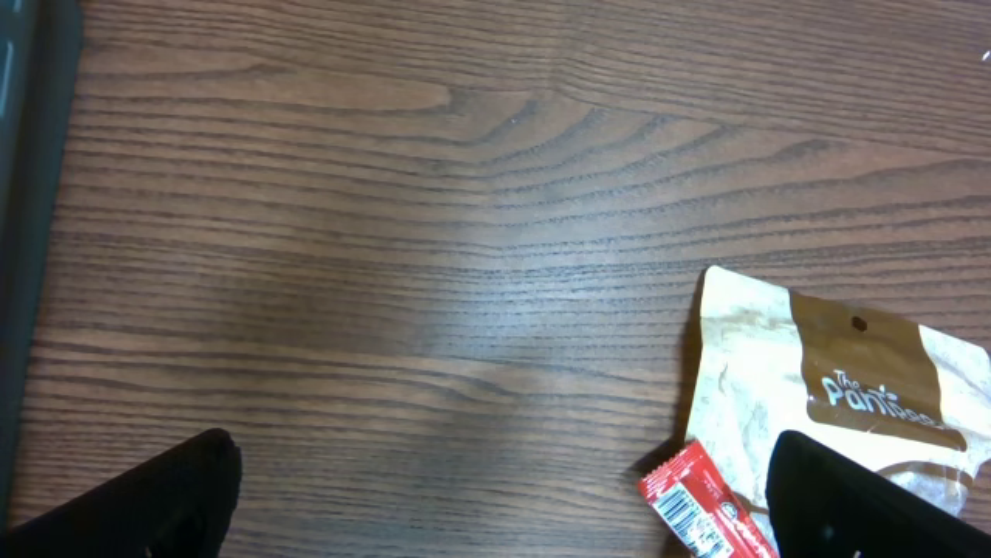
| measured fingertip distance to the red wrapper (millimeters) | 152 |
